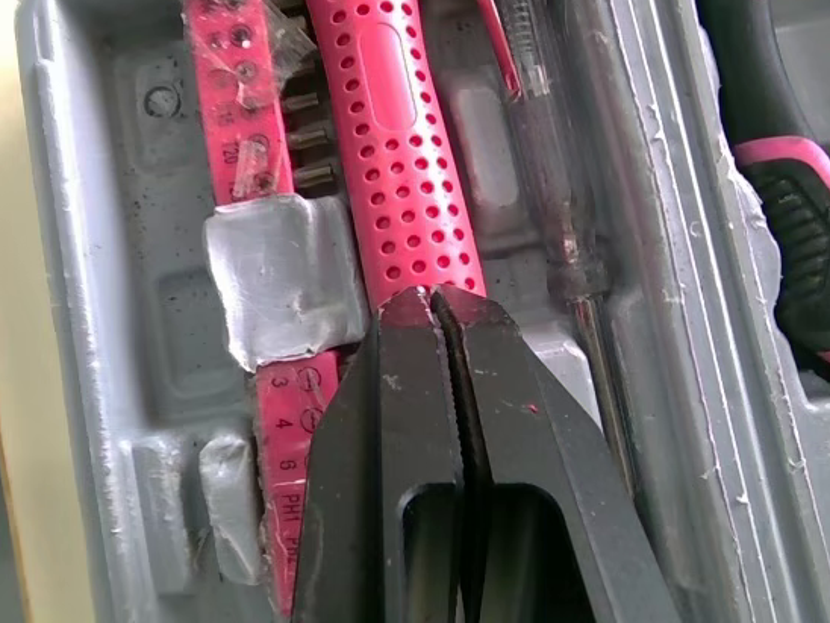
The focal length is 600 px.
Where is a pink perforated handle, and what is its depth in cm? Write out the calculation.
Location: (385, 123)
Edge pixels: (336, 126), (438, 104)
Span in the image = √((438 - 336)² + (126 - 104)²) = 104 px
Actual span ≈ 2.1 cm
Depth = focal length · actual span / span in the image = 600 · 2.1 / 104 = 12.1 cm
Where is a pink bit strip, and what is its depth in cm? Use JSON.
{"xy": [249, 123], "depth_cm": 11.8}
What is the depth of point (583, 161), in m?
0.12
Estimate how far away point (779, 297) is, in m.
0.11
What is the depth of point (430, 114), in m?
0.12
